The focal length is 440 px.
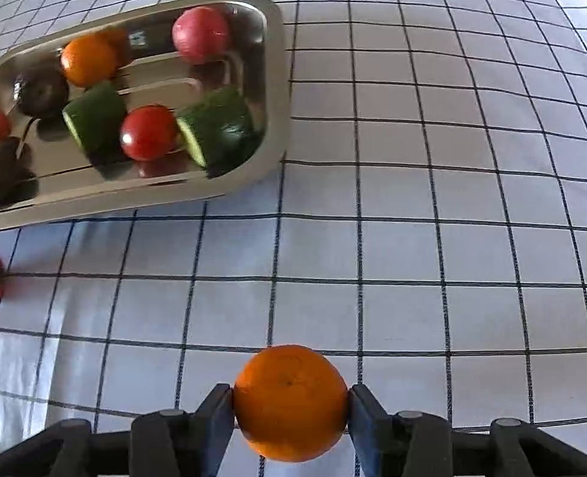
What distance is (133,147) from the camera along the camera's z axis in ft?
0.797

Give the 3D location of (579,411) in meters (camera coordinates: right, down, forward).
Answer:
(0.139, 0.080, 0.173)

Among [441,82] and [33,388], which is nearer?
[33,388]

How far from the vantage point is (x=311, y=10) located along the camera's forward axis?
1.079 ft

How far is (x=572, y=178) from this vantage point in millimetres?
238

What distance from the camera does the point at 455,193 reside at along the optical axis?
237 mm

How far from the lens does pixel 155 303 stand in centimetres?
21.7

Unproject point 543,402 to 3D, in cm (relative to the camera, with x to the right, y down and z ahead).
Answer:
(11.9, 7.5, 17.7)

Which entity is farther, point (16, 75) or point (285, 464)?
point (16, 75)

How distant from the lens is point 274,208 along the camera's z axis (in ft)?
0.781

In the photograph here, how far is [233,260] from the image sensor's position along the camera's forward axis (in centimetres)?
22.5

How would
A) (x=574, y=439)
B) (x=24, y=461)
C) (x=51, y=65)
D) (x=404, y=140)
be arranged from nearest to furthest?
1. (x=24, y=461)
2. (x=574, y=439)
3. (x=404, y=140)
4. (x=51, y=65)

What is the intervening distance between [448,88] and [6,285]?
0.307 m

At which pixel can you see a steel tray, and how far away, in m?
(276, 71), 0.245 m

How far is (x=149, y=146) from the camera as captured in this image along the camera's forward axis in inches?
9.59

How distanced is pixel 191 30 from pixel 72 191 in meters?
0.129

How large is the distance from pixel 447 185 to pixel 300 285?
0.330ft

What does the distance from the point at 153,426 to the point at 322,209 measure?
0.169 metres
